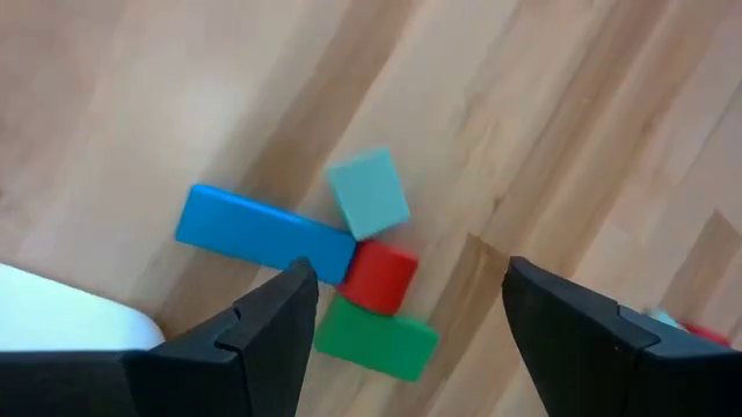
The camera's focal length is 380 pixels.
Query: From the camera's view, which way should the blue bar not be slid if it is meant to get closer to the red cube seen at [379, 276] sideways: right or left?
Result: left
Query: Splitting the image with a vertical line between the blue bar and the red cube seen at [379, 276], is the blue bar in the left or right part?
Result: left
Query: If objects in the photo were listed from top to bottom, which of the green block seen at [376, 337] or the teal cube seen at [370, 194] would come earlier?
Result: the teal cube
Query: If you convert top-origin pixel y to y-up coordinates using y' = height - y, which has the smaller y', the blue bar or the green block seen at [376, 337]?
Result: the green block
